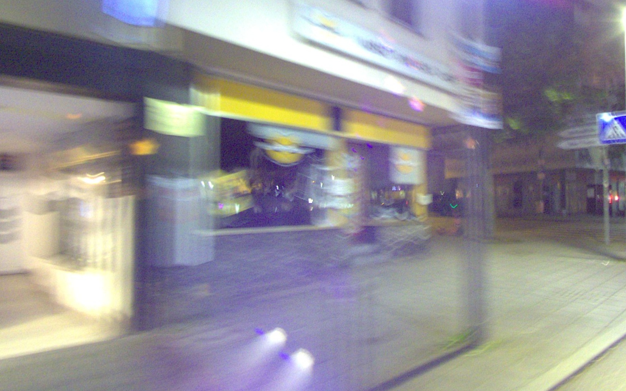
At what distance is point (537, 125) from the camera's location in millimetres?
12732

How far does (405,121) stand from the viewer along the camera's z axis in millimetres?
9576

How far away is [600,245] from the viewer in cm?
1132

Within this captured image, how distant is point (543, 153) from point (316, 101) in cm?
2167

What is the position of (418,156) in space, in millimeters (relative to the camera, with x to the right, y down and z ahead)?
(2620, -934, 9983)

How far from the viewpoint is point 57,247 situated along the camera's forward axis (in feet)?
21.6

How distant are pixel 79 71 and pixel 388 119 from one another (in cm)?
648

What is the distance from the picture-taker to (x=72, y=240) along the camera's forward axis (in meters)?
5.88

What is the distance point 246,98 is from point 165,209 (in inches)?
104

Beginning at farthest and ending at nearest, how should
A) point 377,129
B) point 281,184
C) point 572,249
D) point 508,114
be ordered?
1. point 281,184
2. point 508,114
3. point 572,249
4. point 377,129

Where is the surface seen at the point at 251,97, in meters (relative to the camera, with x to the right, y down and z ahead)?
(-1.01, -1.56, 6.85)

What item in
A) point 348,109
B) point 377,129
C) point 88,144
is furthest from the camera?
point 377,129

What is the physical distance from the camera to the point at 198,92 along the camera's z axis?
6241 mm

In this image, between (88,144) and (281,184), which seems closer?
(88,144)

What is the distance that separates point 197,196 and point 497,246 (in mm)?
8727

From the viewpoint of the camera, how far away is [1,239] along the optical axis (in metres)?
9.00

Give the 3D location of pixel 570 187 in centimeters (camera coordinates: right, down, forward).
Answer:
(1888, -58, 2896)

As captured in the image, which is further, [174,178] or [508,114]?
[508,114]

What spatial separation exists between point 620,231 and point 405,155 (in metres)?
11.7

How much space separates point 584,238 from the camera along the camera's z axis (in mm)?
12912

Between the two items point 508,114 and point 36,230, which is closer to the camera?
point 36,230

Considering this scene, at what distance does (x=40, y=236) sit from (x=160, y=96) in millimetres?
6845

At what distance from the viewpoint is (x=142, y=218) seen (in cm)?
469
